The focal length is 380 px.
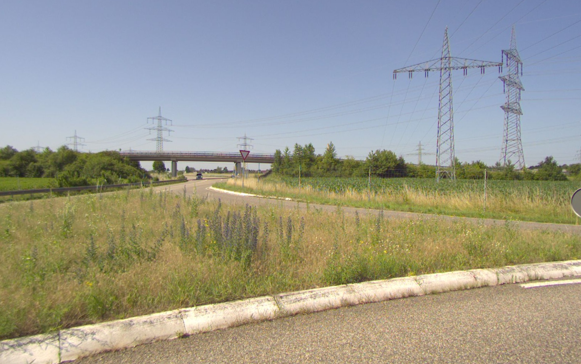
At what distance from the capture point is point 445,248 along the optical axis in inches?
238

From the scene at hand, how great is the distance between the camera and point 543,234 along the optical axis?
7.78 metres

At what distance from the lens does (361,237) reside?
699cm

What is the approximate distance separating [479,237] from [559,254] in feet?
4.31

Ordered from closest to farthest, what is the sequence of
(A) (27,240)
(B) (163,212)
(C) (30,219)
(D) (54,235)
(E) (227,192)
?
1. (A) (27,240)
2. (D) (54,235)
3. (C) (30,219)
4. (B) (163,212)
5. (E) (227,192)

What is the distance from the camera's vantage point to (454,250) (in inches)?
241

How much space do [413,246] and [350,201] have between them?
1271cm

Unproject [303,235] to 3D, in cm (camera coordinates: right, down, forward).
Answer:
(21, 88, 648)

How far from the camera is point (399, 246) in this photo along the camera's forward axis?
6497mm

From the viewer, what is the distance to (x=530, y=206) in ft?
51.4

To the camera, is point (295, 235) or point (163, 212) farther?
point (163, 212)

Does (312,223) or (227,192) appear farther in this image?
(227,192)

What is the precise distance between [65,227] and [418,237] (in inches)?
256

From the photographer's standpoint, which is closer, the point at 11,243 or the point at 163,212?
the point at 11,243

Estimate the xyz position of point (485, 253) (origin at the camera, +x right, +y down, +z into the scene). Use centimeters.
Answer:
(302, 106, 610)

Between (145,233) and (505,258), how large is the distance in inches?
251

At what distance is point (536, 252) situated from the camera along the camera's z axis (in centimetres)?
637

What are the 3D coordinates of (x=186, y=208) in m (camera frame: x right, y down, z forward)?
(-3.03, 0.75, 10.80)

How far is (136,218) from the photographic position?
29.1 ft

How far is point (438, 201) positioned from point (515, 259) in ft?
39.2

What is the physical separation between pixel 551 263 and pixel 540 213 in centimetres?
986

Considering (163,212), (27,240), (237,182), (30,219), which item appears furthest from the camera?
(237,182)

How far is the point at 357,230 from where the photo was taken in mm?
8195
